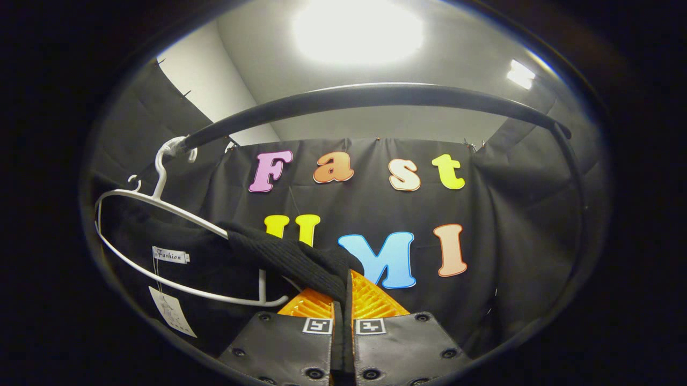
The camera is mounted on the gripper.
Compute the norm of the vector from the spot at 482,235 to the spot at 442,229. In centimetres, please. Just the number.
Answer: 24.3
I need to know if the spot at 399,216 is closer than 49cm to the camera. (yes/no)
Answer: No.
Given the spot at 442,229 and the spot at 364,150, return the one closer to the camera.
Answer: spot at 442,229
Looking at this photo, is the spot at 442,248 or the spot at 344,207 farther from where the picture was taken?
Answer: spot at 344,207
the depth at the spot at 482,235 (centimetres)? Just the number.
Answer: 62.5
The spot at 393,201 is how far from the camera (centimetres)? Just the number.
Answer: 81.2
